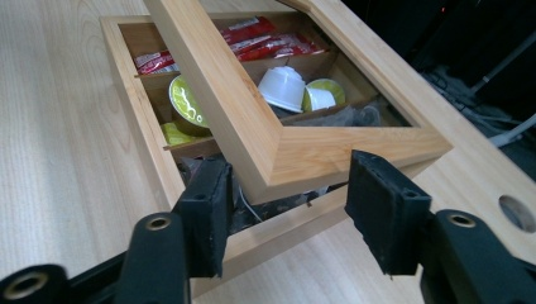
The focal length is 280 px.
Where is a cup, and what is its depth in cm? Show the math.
Pixel: (282, 85)
Edge pixels: (262, 79), (302, 93)
Size in the image = √((302 - 262)² + (93 - 79)²) = 42 px
Real size ≈ 4.0 cm
Distance = focal length · real size / size in the image = 280 · 4.0 / 42 = 26.7 cm
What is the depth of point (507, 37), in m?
1.62
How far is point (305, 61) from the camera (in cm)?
28.3
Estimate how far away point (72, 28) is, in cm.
31.9
